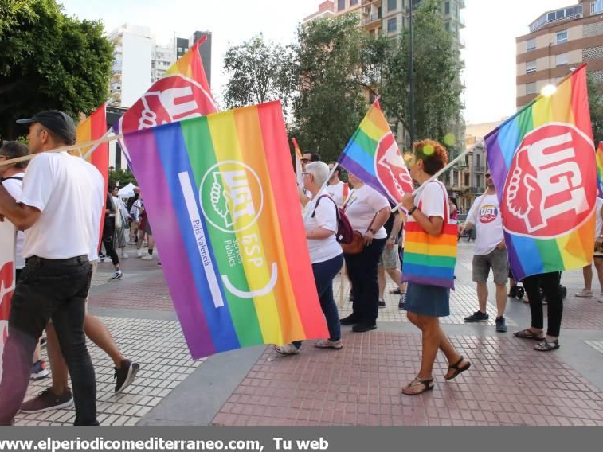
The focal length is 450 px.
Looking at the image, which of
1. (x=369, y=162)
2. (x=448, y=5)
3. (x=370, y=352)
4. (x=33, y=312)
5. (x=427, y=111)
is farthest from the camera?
(x=448, y=5)

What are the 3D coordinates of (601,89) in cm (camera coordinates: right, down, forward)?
(2984, -1358, 4426)

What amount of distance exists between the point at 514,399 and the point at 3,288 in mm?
3722

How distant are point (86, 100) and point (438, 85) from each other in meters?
17.0

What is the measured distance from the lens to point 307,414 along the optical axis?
2.96m

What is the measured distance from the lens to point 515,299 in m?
6.74

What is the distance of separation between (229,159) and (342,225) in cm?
211

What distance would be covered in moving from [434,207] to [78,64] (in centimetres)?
1441

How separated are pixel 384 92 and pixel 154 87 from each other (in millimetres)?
22236

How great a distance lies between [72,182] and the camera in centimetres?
247

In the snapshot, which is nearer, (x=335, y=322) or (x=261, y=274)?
(x=261, y=274)

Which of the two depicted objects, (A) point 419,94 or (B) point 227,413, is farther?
(A) point 419,94

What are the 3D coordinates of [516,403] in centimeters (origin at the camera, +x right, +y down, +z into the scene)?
(152, 126, 316)

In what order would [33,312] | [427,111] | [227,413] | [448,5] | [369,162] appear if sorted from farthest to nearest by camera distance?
[448,5], [427,111], [369,162], [227,413], [33,312]

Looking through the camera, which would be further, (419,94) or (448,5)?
(448,5)

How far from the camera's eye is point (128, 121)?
4020 mm

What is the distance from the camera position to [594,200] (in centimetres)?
362

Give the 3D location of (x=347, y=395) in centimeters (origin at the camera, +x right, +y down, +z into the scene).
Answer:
(34, 124, 326)

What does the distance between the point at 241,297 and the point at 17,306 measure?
1219mm

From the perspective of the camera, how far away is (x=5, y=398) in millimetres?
2446

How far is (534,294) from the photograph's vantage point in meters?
4.56

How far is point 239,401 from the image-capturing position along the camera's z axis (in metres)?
3.17

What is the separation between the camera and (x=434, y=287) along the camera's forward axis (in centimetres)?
323
